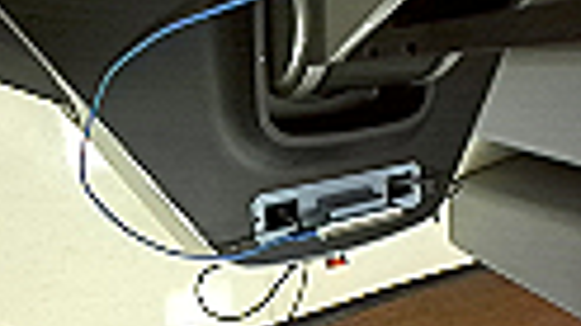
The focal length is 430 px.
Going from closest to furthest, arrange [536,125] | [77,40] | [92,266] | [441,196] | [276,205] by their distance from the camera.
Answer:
[77,40] → [276,205] → [441,196] → [92,266] → [536,125]

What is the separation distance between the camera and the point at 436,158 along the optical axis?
56.0 centimetres

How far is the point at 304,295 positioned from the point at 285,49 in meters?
0.721

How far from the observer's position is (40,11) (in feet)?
1.091

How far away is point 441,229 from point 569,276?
294mm

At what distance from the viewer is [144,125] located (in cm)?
37.4

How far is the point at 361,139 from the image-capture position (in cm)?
48.5

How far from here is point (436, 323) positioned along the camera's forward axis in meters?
1.184

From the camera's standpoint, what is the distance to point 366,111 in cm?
51.8

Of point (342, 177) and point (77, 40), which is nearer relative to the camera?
point (77, 40)

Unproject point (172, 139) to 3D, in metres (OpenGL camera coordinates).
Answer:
(-0.108, 0.022, -0.386)

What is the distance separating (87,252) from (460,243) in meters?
0.896

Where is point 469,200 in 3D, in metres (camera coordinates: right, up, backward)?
(0.436, -0.093, -1.084)

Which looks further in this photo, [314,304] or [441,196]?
[314,304]

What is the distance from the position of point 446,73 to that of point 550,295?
2.143 ft

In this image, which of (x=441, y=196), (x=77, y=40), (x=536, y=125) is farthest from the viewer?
(x=536, y=125)

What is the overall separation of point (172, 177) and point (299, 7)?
0.185 metres

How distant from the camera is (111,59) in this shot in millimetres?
356

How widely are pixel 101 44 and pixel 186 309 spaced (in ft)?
1.983

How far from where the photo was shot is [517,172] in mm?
1102

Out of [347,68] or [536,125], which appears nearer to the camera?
[347,68]

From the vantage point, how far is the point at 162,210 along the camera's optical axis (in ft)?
1.411

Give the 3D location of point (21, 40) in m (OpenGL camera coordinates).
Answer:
(-0.217, 0.099, -0.332)
